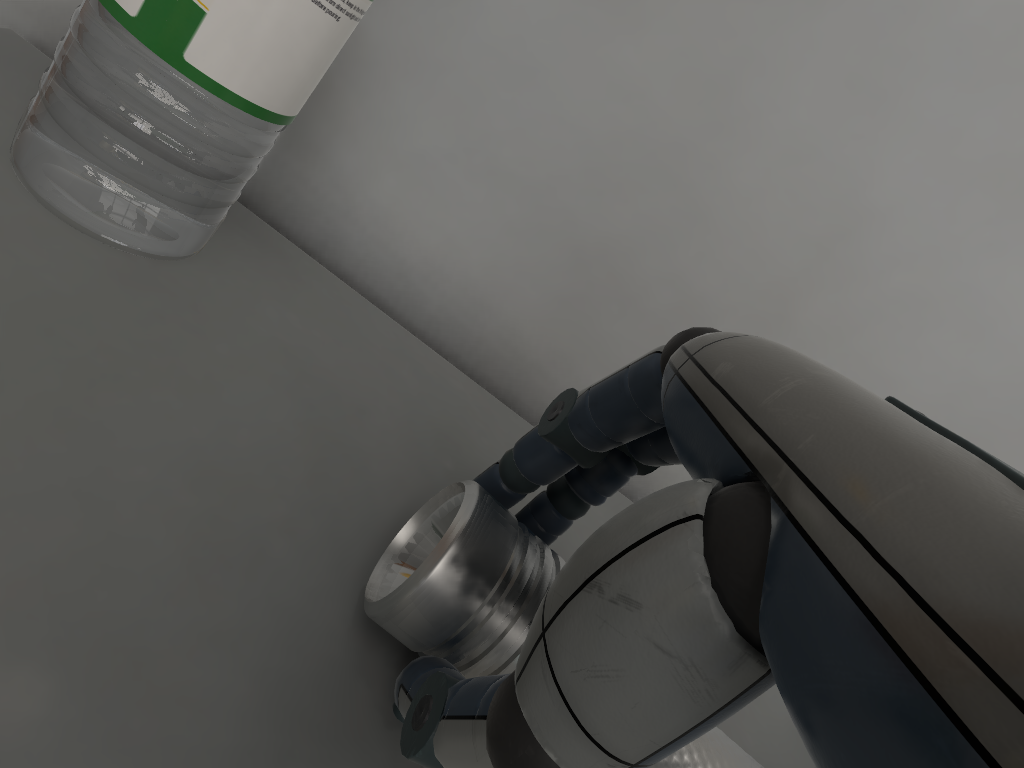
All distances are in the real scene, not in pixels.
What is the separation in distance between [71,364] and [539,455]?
0.401 feet

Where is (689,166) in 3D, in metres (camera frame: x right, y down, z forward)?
(0.086, -0.106, 0.301)

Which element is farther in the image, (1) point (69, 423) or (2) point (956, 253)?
(2) point (956, 253)

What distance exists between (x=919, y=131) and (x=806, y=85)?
2.43 inches

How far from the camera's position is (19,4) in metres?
0.27

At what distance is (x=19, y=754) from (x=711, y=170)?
12.37 inches

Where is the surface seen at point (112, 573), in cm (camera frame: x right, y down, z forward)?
(-8.2, 3.9, 12.8)

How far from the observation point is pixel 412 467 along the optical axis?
0.23 metres

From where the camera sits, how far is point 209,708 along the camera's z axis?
0.12 metres

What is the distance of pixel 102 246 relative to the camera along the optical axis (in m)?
0.20

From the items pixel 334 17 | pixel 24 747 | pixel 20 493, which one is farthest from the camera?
pixel 334 17

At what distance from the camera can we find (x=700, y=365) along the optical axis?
11.0 cm

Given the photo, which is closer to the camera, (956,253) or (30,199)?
(30,199)

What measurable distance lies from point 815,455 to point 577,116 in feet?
0.83

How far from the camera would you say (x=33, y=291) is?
167 mm

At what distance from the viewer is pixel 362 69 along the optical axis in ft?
0.92

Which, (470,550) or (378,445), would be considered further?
(378,445)

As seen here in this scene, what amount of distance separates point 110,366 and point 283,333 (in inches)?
2.96

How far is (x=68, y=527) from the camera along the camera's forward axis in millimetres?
129

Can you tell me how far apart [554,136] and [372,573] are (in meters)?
0.22

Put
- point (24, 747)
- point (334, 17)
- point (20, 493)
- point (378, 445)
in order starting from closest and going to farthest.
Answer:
point (24, 747) < point (20, 493) < point (334, 17) < point (378, 445)

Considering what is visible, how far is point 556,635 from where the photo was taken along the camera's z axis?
8.8 centimetres

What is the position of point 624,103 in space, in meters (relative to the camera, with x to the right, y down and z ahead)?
(0.052, -0.130, 0.288)
